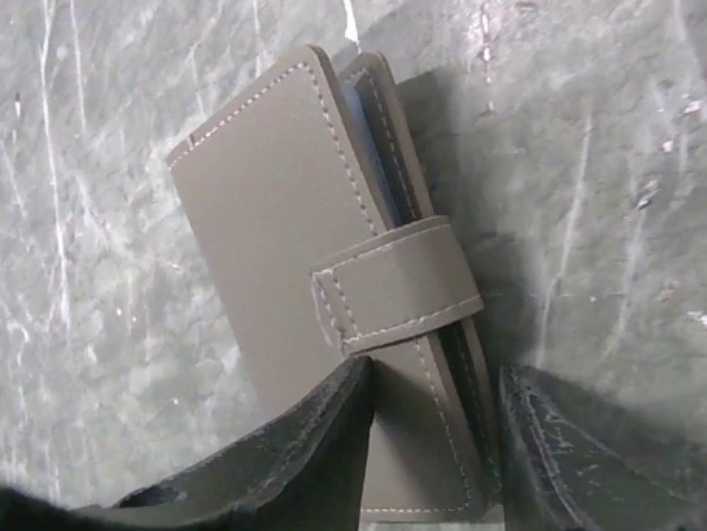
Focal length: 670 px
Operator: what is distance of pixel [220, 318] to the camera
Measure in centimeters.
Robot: Roughly 22.7 cm.
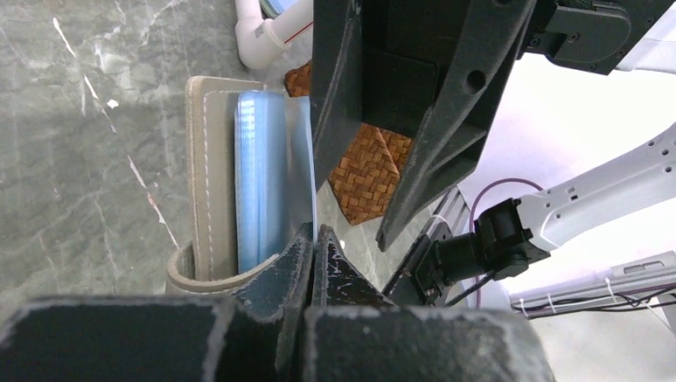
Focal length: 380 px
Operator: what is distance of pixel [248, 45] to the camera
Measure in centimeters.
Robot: Roughly 35.9 cm.
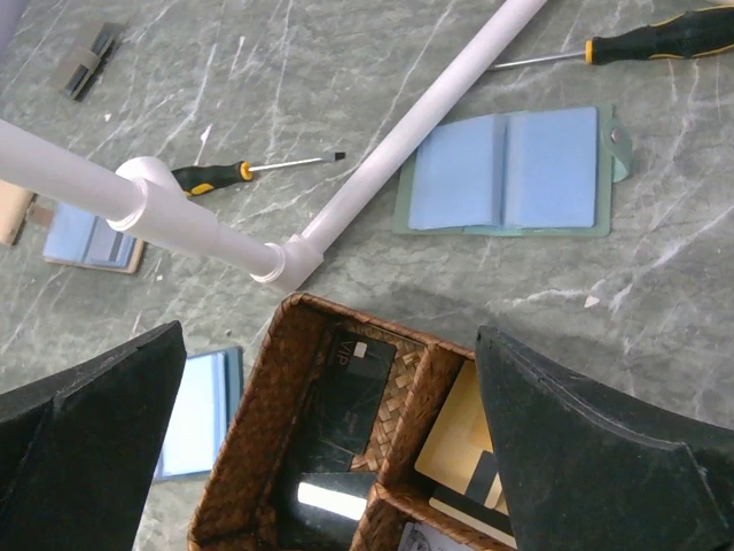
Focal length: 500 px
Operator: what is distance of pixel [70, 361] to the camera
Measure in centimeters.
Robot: Roughly 51.8 cm.
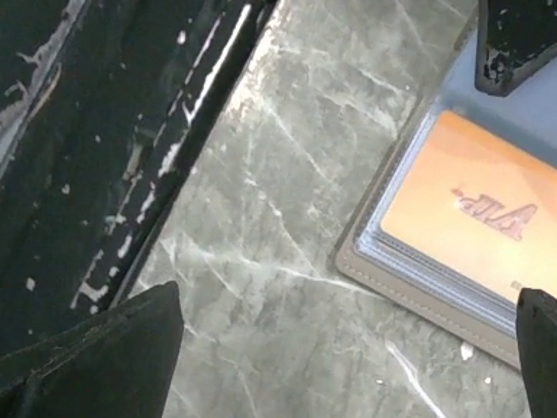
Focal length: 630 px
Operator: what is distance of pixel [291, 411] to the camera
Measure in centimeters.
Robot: Roughly 25.5 cm.
